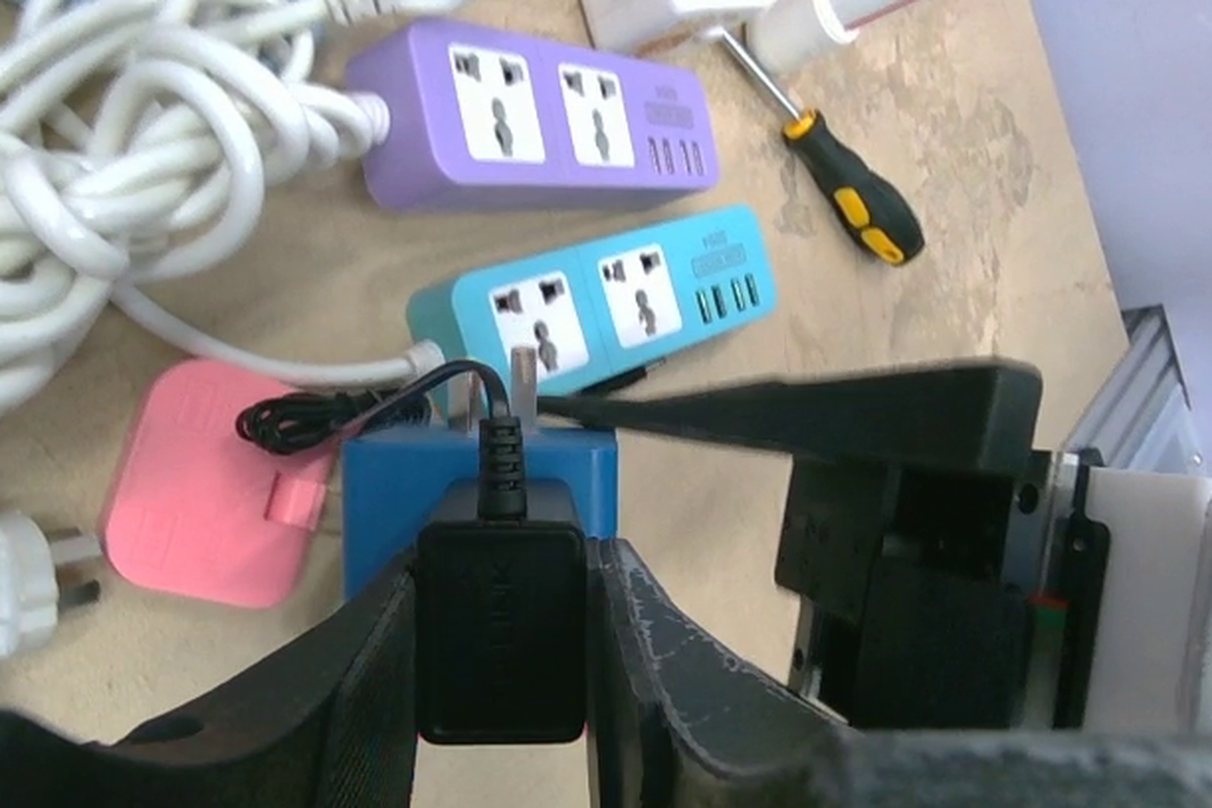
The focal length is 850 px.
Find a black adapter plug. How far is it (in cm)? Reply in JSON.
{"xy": [498, 571], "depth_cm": 13.3}
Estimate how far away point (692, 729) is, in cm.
7.9
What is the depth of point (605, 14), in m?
0.341
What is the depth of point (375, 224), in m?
0.289
